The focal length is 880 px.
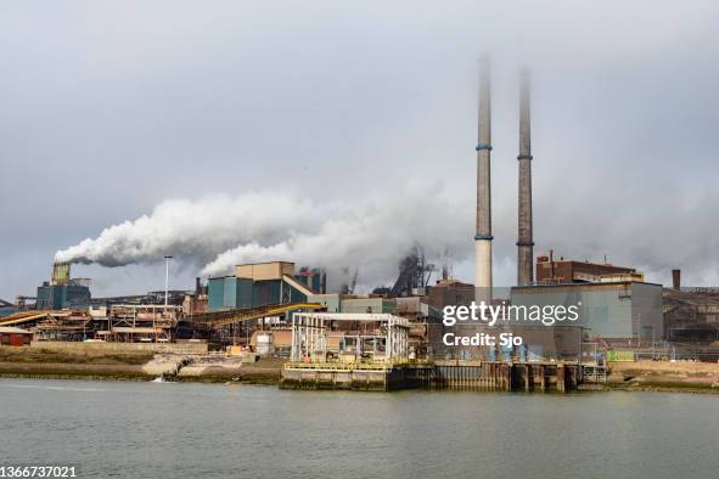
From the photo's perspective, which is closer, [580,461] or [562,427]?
[580,461]

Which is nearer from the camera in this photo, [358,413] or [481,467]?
[481,467]

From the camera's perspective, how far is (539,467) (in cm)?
4905

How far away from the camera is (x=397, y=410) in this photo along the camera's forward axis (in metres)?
76.6

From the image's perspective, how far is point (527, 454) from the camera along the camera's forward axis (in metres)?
53.4

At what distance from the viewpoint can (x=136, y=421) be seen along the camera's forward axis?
66076 millimetres

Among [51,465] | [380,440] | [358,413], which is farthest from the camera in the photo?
[358,413]

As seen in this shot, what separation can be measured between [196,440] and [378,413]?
20761 mm

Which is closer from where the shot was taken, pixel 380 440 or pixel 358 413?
pixel 380 440

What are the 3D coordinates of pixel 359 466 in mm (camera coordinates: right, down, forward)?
(1, 12449, 48136)

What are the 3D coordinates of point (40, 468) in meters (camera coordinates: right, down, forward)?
(-16.35, 11.77, 45.08)

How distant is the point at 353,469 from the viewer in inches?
1851

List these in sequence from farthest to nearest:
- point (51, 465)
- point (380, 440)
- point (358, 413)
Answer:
point (358, 413)
point (380, 440)
point (51, 465)

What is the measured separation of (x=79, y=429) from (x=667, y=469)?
3823 centimetres

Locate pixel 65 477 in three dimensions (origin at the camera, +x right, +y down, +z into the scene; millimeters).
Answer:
(-14410, 11652, 43011)

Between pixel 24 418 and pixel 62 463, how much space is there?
844 inches

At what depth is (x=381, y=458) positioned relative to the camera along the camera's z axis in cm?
5051

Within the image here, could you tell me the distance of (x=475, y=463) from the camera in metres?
49.6

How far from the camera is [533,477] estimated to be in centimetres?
4609

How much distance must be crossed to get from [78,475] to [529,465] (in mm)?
24370

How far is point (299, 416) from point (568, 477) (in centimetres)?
2942

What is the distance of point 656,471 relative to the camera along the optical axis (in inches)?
1911

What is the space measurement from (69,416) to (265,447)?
73.6 feet
